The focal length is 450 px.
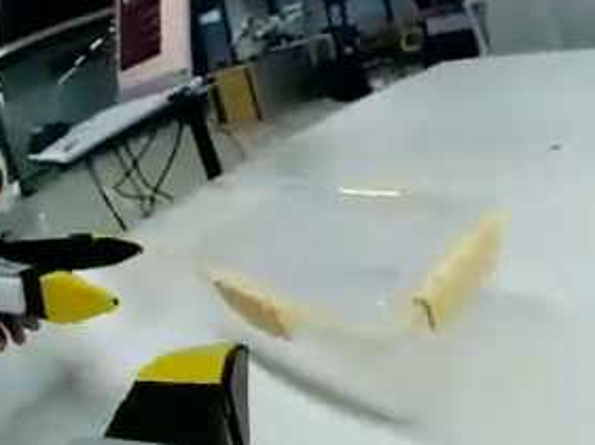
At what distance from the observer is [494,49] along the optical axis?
1192mm

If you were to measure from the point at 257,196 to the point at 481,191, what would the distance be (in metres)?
0.291

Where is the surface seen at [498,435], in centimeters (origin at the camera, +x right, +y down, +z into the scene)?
(8.1, 9.9, 17.2)

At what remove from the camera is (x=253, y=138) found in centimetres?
456.7

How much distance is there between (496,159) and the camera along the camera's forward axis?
42.9 centimetres

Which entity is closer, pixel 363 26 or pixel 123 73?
pixel 123 73

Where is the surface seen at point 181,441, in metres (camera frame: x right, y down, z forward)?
(-0.027, 0.044, 0.083)

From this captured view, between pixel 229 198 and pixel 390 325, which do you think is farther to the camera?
pixel 229 198

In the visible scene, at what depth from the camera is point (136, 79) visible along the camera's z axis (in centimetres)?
81.9

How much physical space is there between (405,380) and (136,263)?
1.239 ft

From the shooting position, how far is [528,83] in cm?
65.6

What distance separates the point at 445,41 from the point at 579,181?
4.651 meters

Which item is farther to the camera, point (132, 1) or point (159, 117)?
point (132, 1)

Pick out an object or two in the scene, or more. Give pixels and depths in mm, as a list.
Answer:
- yellow latch (460, 270): 182 mm

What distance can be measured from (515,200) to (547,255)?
90 millimetres

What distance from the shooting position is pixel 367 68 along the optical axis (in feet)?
16.266

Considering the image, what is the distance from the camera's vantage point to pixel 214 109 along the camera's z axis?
520.0cm

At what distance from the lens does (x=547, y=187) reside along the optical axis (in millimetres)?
340
